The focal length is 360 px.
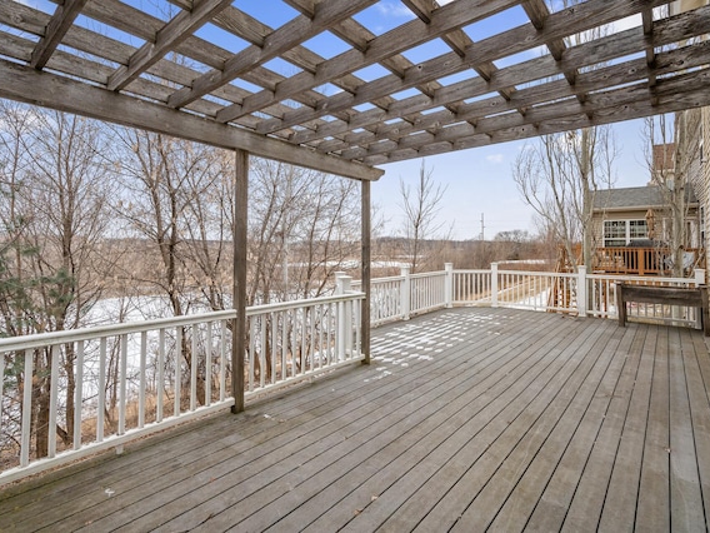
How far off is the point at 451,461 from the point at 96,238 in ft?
21.2

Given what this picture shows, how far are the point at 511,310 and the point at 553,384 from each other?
172 inches

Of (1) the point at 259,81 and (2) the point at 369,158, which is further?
(2) the point at 369,158

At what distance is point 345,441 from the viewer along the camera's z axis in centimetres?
263

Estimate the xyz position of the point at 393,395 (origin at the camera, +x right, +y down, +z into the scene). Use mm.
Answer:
(365, 1224, 3431)

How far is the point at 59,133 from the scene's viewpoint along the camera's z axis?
572cm

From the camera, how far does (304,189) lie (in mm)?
8870

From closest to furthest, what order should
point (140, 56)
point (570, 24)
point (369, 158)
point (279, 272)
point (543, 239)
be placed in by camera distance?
point (570, 24), point (140, 56), point (369, 158), point (279, 272), point (543, 239)

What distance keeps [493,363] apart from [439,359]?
25.0 inches

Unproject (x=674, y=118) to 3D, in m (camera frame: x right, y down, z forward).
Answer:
(6.12, -2.83, 6.82)

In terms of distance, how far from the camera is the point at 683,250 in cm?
686

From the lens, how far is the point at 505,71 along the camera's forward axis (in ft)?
7.54

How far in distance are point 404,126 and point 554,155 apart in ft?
20.7

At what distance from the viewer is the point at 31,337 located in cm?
215

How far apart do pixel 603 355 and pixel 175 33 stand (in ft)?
17.8

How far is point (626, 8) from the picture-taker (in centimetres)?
157

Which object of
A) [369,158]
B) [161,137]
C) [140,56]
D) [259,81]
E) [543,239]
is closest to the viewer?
[140,56]

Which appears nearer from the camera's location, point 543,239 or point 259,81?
point 259,81

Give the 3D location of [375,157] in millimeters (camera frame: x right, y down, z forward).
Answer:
(236, -1220, 4058)

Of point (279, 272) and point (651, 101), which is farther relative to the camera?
point (279, 272)

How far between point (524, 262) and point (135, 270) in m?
13.9

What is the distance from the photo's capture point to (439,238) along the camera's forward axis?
12.8 metres

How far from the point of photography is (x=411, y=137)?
11.7 ft
